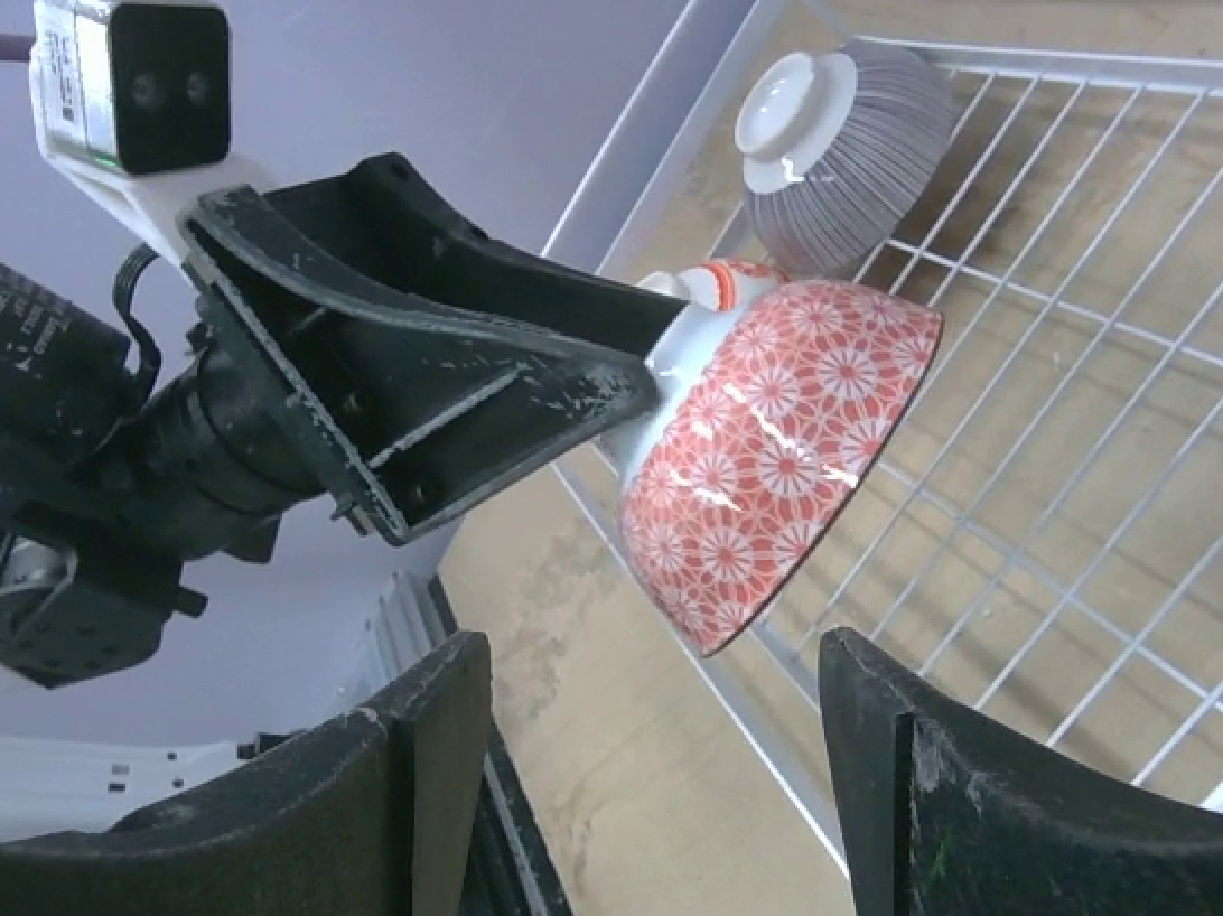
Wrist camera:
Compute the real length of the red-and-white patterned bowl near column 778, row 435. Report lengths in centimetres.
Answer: Roughly 9.4 centimetres at its longest.
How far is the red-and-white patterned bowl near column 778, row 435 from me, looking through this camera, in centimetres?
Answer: Maybe 19.8 centimetres.
